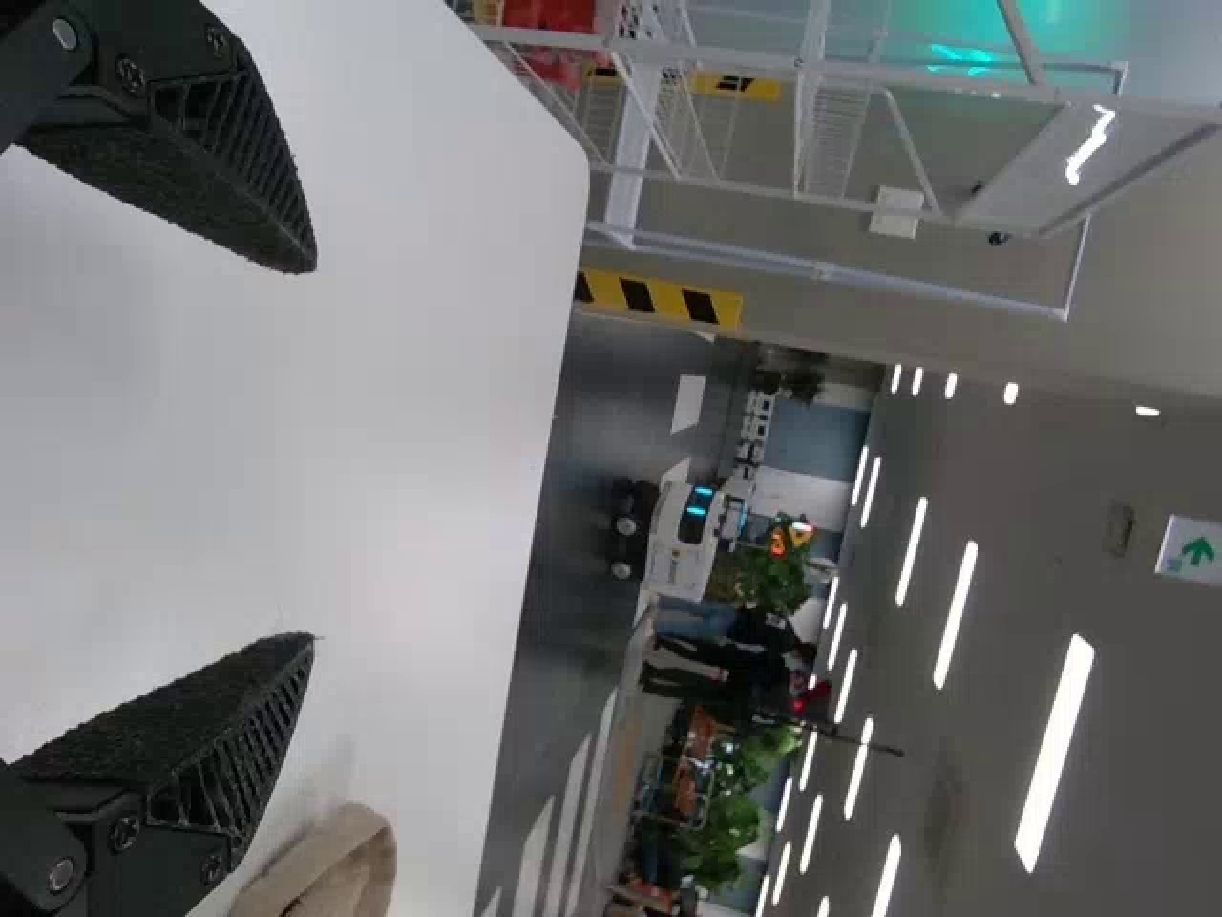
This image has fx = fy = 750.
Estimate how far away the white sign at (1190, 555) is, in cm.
276.6
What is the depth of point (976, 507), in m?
6.221
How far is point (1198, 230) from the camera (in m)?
1.825
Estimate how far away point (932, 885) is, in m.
5.109
